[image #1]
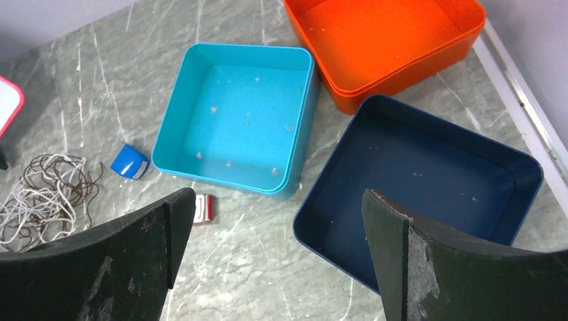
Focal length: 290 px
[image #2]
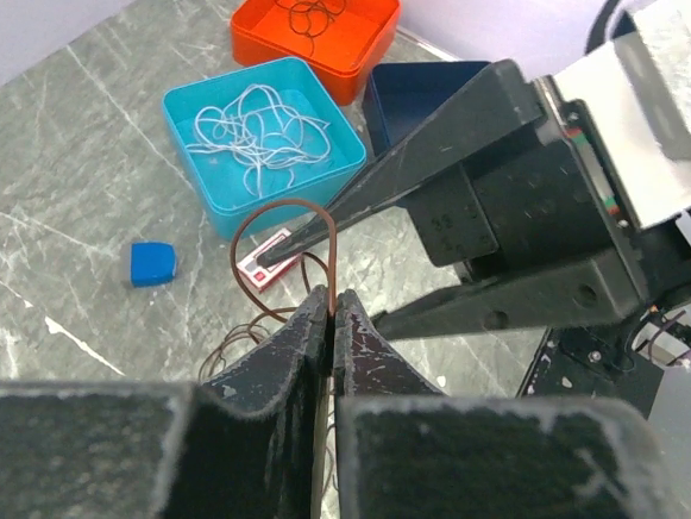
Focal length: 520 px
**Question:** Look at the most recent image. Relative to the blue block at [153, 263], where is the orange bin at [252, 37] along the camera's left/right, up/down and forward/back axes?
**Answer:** 0.073 meters to the right, 0.282 meters up and 0.135 meters forward

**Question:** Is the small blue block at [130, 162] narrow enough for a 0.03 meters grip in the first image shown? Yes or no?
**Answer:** no

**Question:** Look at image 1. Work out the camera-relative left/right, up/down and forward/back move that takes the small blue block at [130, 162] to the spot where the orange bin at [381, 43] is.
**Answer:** 0.357 meters to the right, 0.163 meters up and 0.028 meters back

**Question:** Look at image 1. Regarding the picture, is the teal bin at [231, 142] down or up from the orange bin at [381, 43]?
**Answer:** down

